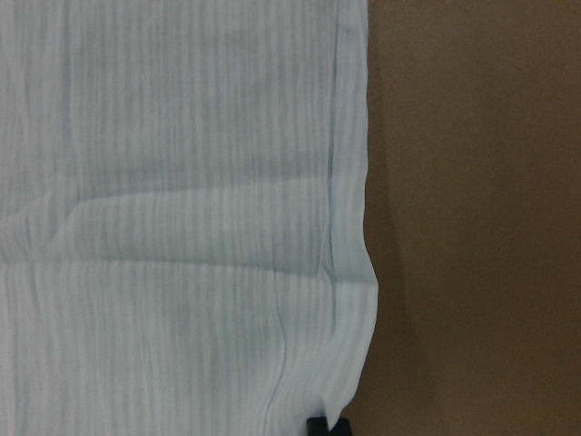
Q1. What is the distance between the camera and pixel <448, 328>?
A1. 18.2 centimeters

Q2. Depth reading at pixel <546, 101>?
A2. 18.2 centimeters

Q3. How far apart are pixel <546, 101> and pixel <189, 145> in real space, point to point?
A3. 15.6 centimeters

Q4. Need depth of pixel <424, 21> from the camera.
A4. 18.3 centimeters

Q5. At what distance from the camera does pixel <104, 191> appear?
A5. 18.2 centimeters

